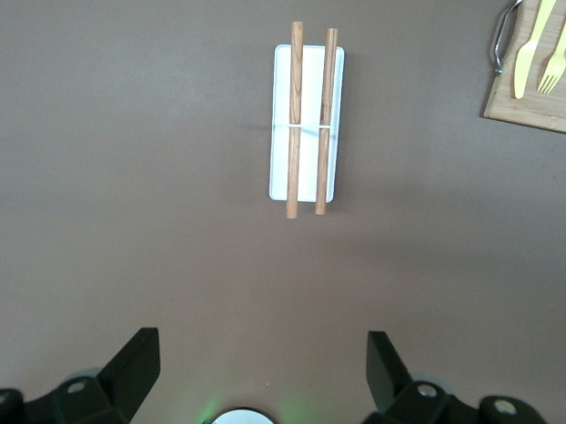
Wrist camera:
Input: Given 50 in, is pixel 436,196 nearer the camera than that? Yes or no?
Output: yes
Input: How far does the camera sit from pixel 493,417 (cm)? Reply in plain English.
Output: Looking through the camera, pixel 493,417 is about 9.1 cm away.
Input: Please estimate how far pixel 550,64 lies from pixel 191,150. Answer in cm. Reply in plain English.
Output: The distance from pixel 550,64 to pixel 191,150 is 56.1 cm.
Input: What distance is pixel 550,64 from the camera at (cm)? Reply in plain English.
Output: The distance between the lens and pixel 550,64 is 51.4 cm.
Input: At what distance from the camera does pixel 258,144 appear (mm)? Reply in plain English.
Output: The camera is separated from pixel 258,144 by 581 mm.
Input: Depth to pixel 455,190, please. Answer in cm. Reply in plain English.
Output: The distance from the camera to pixel 455,190 is 58.5 cm.
